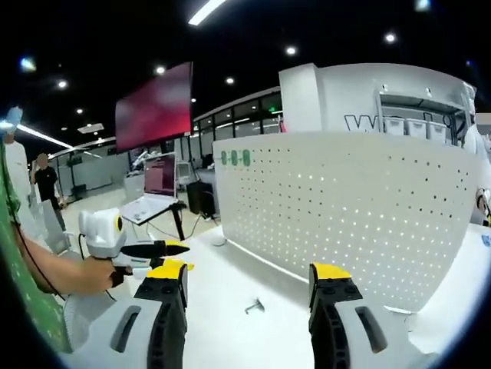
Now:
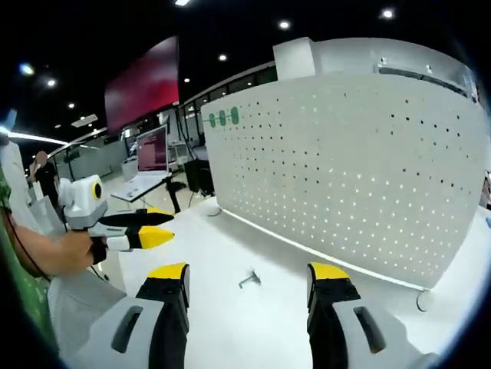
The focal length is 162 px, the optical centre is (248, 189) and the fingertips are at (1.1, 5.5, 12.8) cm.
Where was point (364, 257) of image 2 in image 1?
[359, 281]
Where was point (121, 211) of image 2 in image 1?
[140, 242]
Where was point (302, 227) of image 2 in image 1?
[303, 254]
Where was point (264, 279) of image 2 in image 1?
[268, 306]
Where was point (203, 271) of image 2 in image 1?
[211, 298]
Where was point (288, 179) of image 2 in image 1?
[292, 215]
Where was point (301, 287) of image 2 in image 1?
[303, 315]
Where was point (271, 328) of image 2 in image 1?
[274, 348]
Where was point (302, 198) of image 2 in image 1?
[305, 231]
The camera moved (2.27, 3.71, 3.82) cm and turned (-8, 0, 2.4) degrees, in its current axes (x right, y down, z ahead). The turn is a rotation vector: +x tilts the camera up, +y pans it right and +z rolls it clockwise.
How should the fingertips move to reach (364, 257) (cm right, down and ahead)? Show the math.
Same point in image 1: (359, 281)
Lens distortion: too large to triangulate
Estimated depth: about 24.3 cm
Right of the camera: about 23.3 cm
Down from the camera: about 13.7 cm
Offset = (right, down, depth) - fingertips = (23.3, 13.7, 24.3) - (1.1, 5.5, 12.8) = (22.2, 8.2, 11.5) cm
Between the fingers? no
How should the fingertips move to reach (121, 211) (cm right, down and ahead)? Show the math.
Same point in image 1: (140, 242)
Lens distortion: too large to triangulate
Estimated depth: about 20.7 cm
Right of the camera: about -21.0 cm
Down from the camera: about 3.7 cm
Offset = (right, down, depth) - fingertips = (-21.0, 3.7, 20.7) - (1.1, 5.5, 12.8) = (-22.1, -1.8, 7.9) cm
Between the fingers? no
